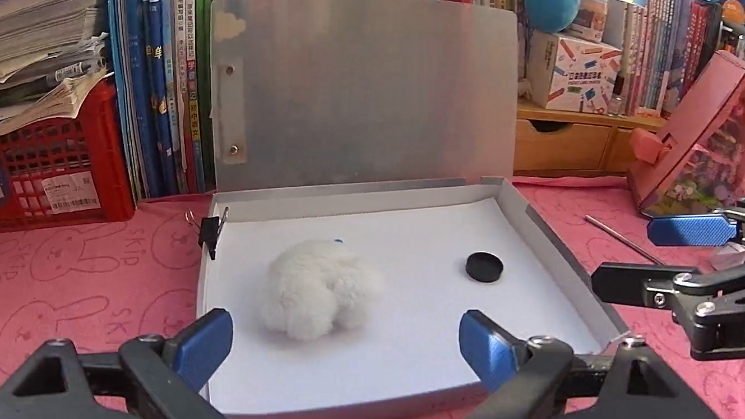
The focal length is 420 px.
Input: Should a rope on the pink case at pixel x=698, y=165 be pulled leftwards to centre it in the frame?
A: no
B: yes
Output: B
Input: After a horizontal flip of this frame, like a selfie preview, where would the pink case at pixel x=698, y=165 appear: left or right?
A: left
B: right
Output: A
